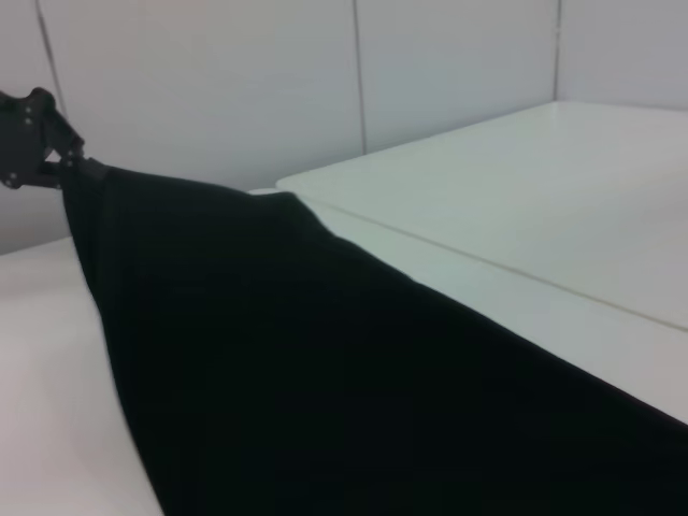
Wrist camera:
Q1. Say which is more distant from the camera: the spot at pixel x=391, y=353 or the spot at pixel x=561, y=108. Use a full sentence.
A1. From the camera's viewpoint, the farther of the spot at pixel x=391, y=353 and the spot at pixel x=561, y=108 is the spot at pixel x=561, y=108.

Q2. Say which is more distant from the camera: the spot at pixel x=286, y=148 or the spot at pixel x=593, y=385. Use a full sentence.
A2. From the camera's viewpoint, the farther of the spot at pixel x=286, y=148 and the spot at pixel x=593, y=385 is the spot at pixel x=286, y=148.

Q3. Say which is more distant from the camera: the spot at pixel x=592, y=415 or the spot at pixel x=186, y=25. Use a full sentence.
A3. From the camera's viewpoint, the farther of the spot at pixel x=592, y=415 and the spot at pixel x=186, y=25 is the spot at pixel x=186, y=25.

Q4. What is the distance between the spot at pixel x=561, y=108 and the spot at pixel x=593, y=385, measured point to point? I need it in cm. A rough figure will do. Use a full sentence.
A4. The spot at pixel x=561, y=108 and the spot at pixel x=593, y=385 are 83 centimetres apart.

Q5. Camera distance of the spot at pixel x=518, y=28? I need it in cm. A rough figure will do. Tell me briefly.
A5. The depth of the spot at pixel x=518, y=28 is 105 centimetres.

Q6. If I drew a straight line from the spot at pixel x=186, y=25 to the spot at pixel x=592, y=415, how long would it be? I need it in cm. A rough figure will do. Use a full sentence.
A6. Going straight from the spot at pixel x=186, y=25 to the spot at pixel x=592, y=415 covers 66 centimetres.

